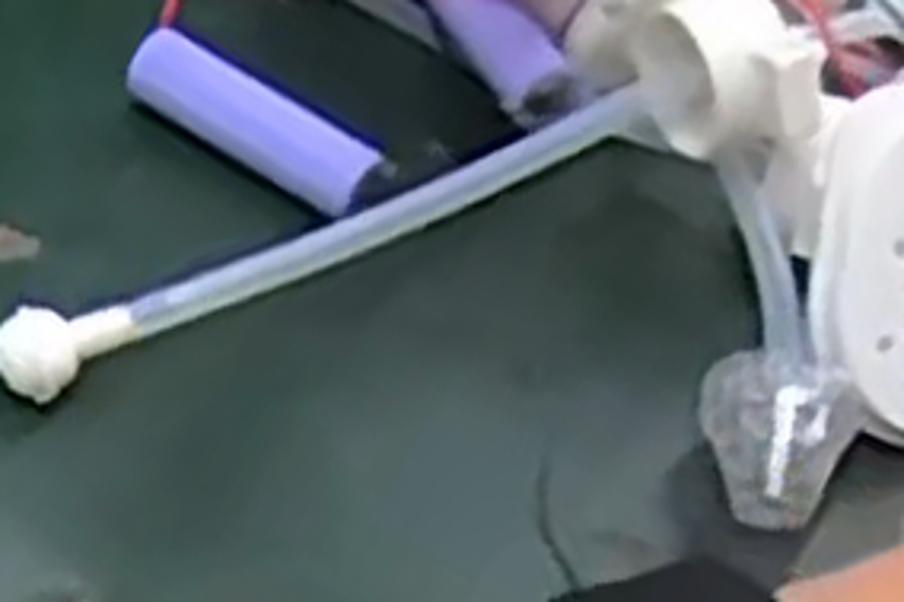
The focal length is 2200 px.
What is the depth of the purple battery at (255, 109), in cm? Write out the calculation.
Endpoints: (135, 49), (365, 187)
Real size ≈ 4.8 cm
Apparent size = √((365 - 135)² + (187 - 49)²) = 268 px
Depth = focal length · real size / apparent size = 2200 · 4.8 / 268 = 39.4 cm
